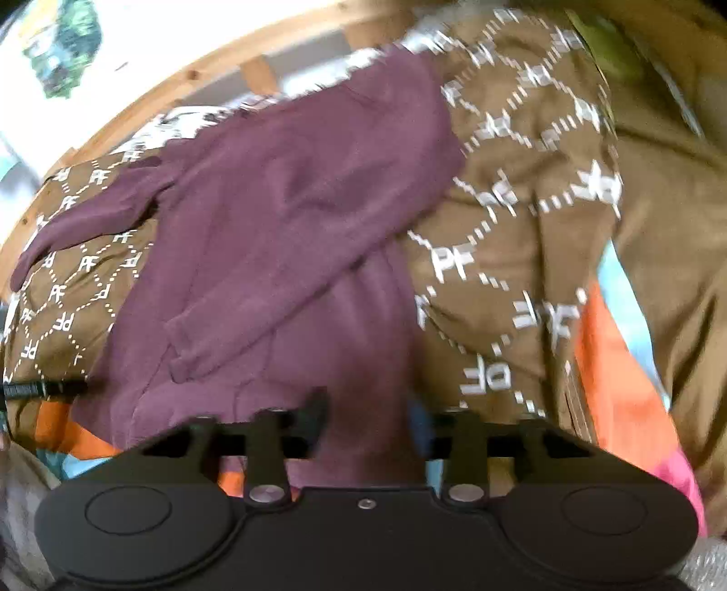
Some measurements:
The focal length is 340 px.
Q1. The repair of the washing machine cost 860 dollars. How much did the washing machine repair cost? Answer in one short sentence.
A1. The repair cost 860 dollars.

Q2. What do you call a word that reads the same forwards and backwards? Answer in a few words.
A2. A palindrome

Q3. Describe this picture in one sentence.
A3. A maroon garment with long sleeves lies spread over brown patterned fabric, with a black gripper at the bottom edge of the view.

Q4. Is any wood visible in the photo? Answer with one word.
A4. Yes

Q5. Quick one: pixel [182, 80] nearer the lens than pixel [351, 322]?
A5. Nope

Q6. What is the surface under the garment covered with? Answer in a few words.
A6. Brown patterned fabric

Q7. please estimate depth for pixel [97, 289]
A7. About 38.2 centimeters from the camera.

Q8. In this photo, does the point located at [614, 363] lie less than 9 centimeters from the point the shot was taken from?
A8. Nope

